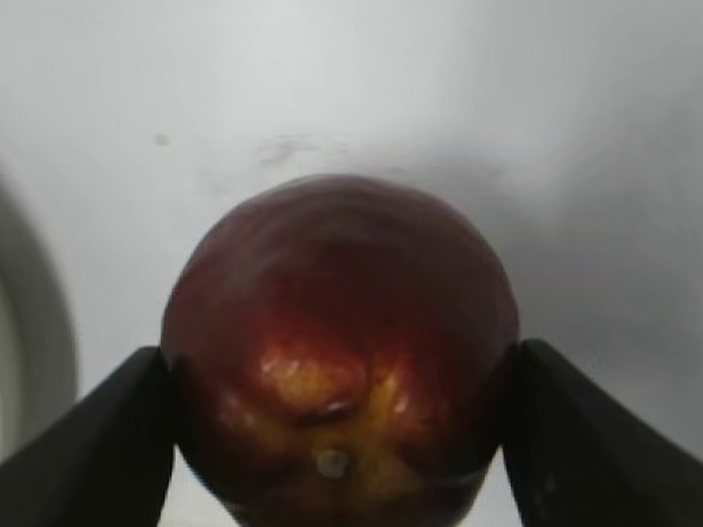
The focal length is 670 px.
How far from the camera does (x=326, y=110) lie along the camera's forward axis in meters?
0.191

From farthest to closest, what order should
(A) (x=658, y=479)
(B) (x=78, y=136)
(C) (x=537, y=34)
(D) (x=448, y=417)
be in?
(B) (x=78, y=136)
(C) (x=537, y=34)
(D) (x=448, y=417)
(A) (x=658, y=479)

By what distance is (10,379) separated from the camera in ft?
0.733

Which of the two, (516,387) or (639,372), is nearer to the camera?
(516,387)

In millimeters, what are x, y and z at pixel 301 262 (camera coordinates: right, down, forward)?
(-8, 0, 106)

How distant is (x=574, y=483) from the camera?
9.3 centimetres

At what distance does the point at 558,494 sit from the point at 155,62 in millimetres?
156

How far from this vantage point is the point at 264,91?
0.191 m

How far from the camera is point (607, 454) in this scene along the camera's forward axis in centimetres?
8.4

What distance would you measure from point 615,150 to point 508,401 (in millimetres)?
101

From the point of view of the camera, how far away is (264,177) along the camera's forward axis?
0.658 ft

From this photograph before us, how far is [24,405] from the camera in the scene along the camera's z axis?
22.8 centimetres

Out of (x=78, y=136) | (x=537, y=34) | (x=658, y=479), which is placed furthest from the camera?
(x=78, y=136)

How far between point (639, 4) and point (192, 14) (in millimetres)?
118

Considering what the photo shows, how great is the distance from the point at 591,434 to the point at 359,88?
12.5 centimetres

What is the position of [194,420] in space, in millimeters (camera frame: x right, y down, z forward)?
(-25, 25, 107)

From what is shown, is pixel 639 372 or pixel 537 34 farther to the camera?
pixel 639 372

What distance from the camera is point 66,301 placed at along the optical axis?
0.728 feet

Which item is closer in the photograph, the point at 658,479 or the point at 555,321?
the point at 658,479

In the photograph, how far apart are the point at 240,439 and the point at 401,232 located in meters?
0.042

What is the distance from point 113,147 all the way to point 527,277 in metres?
0.130

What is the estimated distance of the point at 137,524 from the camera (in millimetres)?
99

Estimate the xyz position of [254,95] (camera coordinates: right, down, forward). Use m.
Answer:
(-0.028, -0.048, 0.192)
